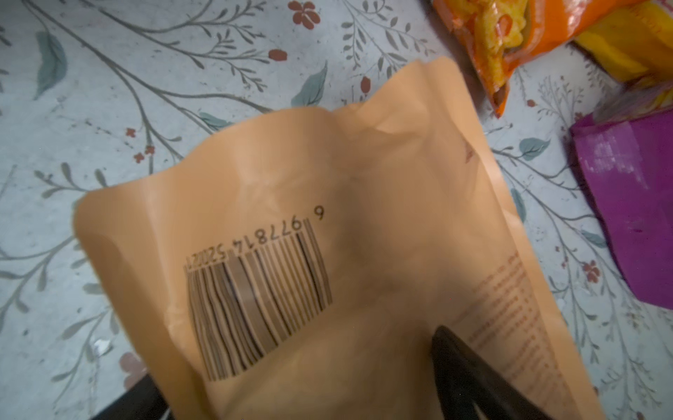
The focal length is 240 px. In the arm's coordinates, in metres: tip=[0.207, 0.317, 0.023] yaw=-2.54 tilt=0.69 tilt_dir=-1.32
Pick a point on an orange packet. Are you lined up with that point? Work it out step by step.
Orange packet: at (505, 31)
Going straight down, the gripper lands at: (312, 326)
Offset right in the picture ~ 0.089 m
Offset up in the picture ~ 0.134 m
Picture right, in the arm's axes = (cos(yaw), sin(yaw)) = (cos(-2.54), sin(-2.54)) = (-0.824, -0.566)
Picture up, in the arm's axes = (-sin(yaw), cos(yaw)) = (0.566, -0.824)
Move = offset right * picture right + offset up * picture up = 0.089 * (-0.824, -0.566) + 0.134 * (0.566, -0.824) = (0.003, -0.161) m
New position = tip + move = (0.207, 0.317) + (0.003, -0.161) = (0.210, 0.156) m
Distance to move = sqrt(0.003**2 + (-0.161)**2) = 0.161 m
Lined up (within 0.02 m)? 0.161 >= 0.02, so no
